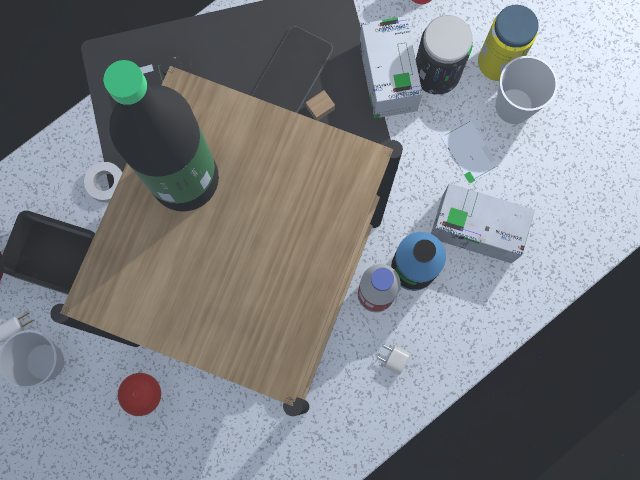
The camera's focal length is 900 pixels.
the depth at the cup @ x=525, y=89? 1.39 m
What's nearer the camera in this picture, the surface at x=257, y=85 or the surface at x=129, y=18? the surface at x=257, y=85
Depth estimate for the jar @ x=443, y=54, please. 1.27 m
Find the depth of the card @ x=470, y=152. 1.39 m
